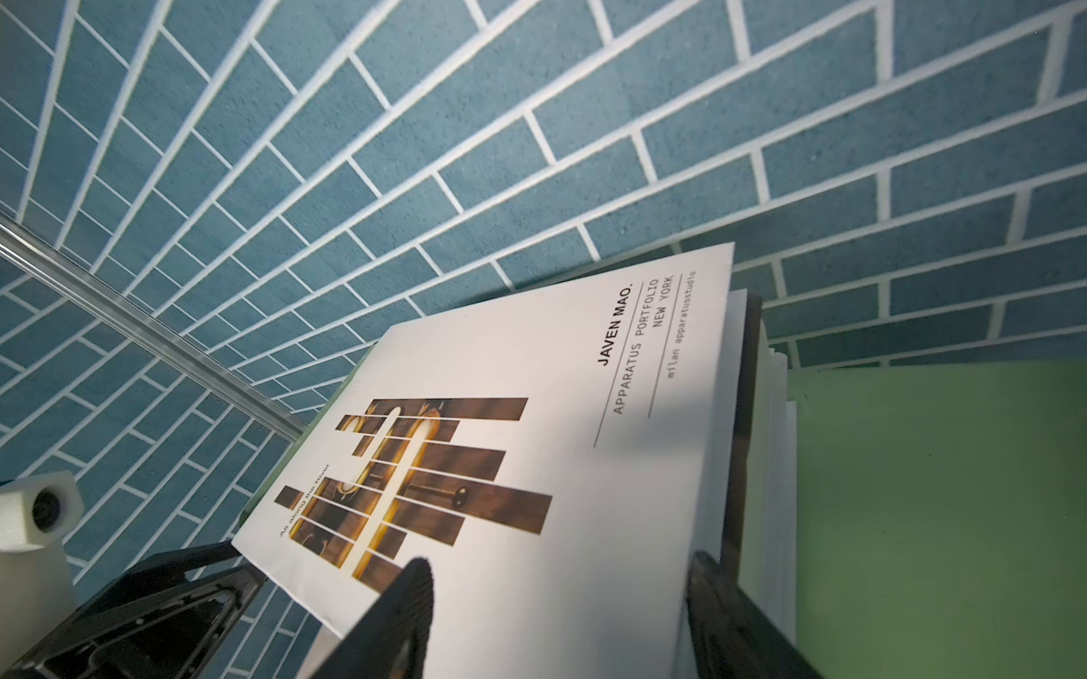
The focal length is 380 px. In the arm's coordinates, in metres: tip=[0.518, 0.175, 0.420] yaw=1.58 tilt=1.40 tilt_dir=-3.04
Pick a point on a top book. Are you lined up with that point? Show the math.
Top book: pixel (530, 382)
Going straight down, the gripper lands at: (578, 601)
Gap right in the image ≈ -0.018 m
Gap up in the image ≈ 0.092 m
Image right, in the arm's axes = (cos(yaw), sin(yaw)) = (cos(1.58), sin(1.58)) = (-0.009, 1.000)
Image up, in the arm's axes = (-sin(yaw), cos(yaw)) = (-1.000, -0.009)
Move = gap right × image right + gap up × image up = -0.018 × (-0.009, 1.000) + 0.092 × (-1.000, -0.009) = (-0.092, -0.019) m
Target = tip + move = (0.518, 0.175) + (-0.092, -0.019) = (0.426, 0.156) m
Length of the move = √((-0.092)² + (-0.019)²) = 0.094 m
Lined up (within 0.02 m)? 0.094 ≥ 0.02, so no
